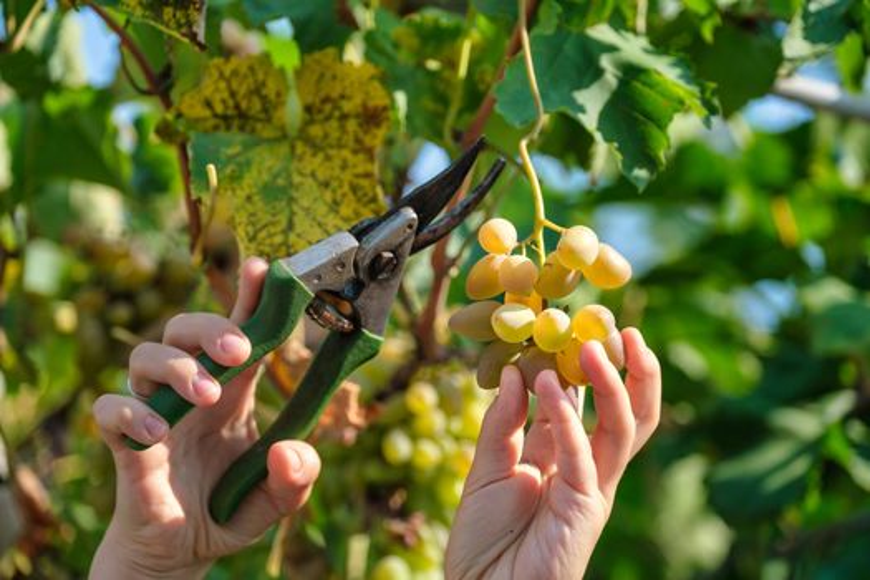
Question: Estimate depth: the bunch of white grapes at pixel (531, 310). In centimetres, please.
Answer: 89.1 centimeters.

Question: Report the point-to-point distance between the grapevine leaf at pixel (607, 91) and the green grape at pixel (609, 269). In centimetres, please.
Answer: 15.4 centimeters.

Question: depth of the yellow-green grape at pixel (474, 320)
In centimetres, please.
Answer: 91.2 centimeters.

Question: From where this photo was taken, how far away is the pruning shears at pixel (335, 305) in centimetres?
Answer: 94.6 centimeters.

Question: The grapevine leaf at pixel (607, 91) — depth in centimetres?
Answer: 101.1 centimeters.

